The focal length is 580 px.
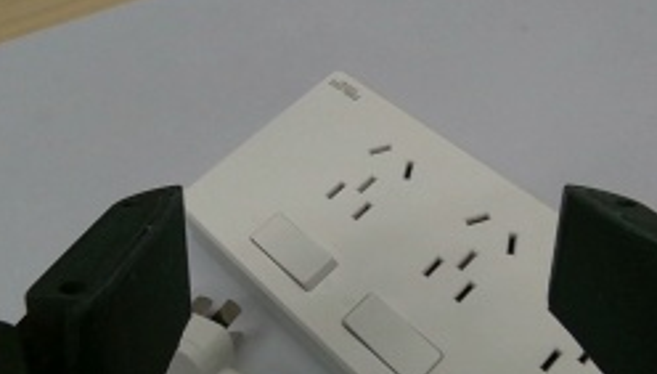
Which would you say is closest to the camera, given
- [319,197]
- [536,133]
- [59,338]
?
[59,338]

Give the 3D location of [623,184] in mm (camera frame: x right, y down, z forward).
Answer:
(114, -1, 220)

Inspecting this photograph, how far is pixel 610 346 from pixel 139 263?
76mm

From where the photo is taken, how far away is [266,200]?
0.670 ft

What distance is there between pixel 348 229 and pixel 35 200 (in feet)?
0.469

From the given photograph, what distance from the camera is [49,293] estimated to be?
72 mm

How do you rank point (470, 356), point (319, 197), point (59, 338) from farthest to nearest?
point (319, 197), point (470, 356), point (59, 338)

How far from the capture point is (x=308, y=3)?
300 mm

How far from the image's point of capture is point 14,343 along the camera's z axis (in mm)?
69

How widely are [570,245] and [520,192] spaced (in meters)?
0.093

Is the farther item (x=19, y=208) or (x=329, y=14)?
(x=329, y=14)

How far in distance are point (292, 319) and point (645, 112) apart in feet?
0.559

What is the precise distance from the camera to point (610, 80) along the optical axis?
25.0 centimetres

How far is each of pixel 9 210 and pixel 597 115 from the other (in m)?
0.252

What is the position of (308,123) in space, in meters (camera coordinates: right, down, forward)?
(-0.008, -0.024, 0.223)

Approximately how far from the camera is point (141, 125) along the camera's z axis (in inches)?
10.40

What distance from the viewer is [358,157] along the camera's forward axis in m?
0.210

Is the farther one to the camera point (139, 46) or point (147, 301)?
point (139, 46)

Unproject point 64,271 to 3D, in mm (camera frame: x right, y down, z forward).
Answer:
(-36, 12, 77)

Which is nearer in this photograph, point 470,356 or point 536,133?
point 470,356

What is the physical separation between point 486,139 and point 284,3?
0.429 ft

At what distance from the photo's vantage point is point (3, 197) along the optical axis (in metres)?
0.249

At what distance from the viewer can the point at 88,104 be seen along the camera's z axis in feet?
0.902
